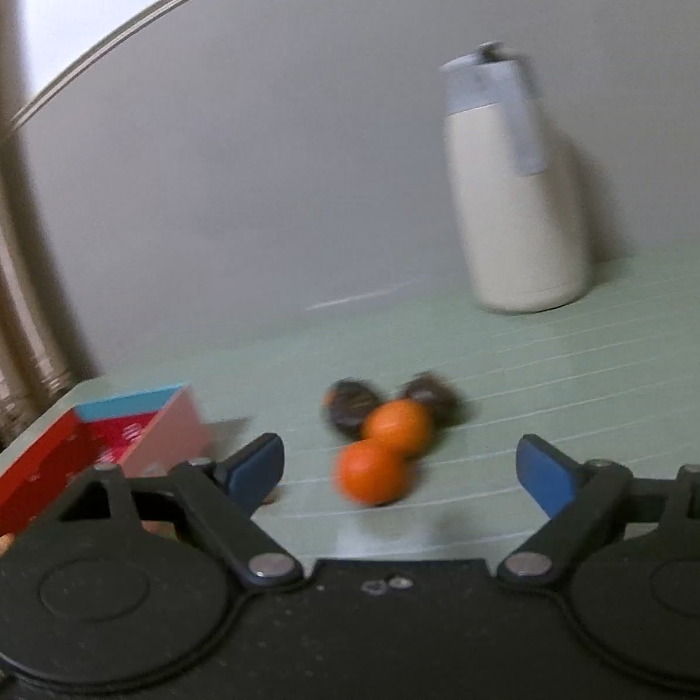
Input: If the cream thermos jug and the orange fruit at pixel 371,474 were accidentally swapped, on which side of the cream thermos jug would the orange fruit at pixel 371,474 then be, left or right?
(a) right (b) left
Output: a
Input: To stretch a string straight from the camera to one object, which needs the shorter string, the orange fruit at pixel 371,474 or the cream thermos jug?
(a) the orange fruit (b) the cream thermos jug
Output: a
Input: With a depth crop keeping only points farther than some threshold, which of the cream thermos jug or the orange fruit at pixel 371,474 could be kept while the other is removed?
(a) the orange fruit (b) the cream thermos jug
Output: b
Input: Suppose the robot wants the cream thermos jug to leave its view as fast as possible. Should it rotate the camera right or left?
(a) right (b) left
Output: b
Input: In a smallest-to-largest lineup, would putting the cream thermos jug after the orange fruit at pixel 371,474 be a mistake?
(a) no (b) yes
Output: a
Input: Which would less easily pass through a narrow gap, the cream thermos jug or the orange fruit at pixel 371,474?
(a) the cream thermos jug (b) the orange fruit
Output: a
